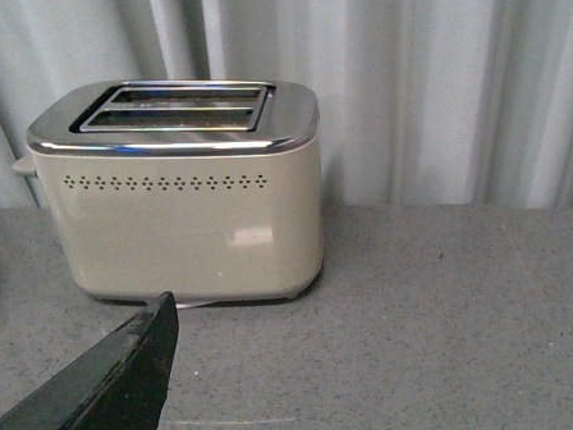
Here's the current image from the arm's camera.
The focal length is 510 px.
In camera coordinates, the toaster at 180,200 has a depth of 17.4 inches.
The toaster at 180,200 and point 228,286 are 4.0 inches apart.
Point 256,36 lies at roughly 23.5 inches from the camera.
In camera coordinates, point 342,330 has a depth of 19.0 inches.
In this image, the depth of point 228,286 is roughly 19.5 inches.
